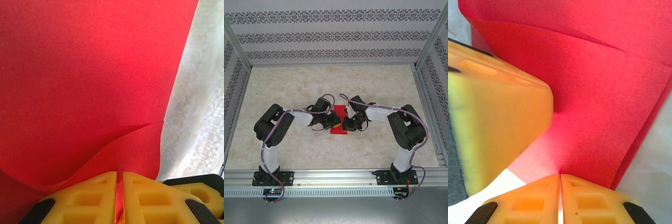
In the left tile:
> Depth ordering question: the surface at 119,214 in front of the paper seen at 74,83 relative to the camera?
no
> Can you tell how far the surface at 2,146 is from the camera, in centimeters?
Estimated at 5.0 cm.
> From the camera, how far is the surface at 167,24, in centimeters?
The surface at 167,24 sits about 8.3 cm away.
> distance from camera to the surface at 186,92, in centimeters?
Estimated at 13.0 cm.
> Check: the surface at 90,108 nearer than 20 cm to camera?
yes
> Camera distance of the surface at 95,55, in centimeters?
6.2 cm from the camera.
